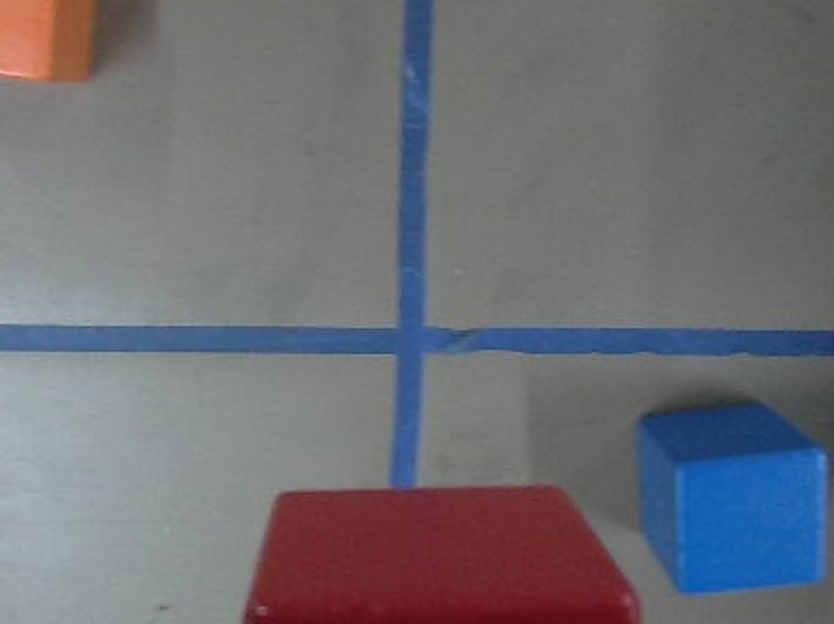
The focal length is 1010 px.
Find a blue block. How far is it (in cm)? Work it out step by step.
Location: (731, 473)
Opposite edges: (642, 506), (825, 490)
Apparent size = √((825 - 642)² + (506 - 490)²) = 184 px
True size ≈ 6.3 cm
Distance from the camera = focal length · true size / apparent size = 1010 · 6.3 / 184 = 34.6 cm
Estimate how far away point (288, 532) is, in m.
0.152
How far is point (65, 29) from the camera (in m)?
0.309
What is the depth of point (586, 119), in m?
0.343
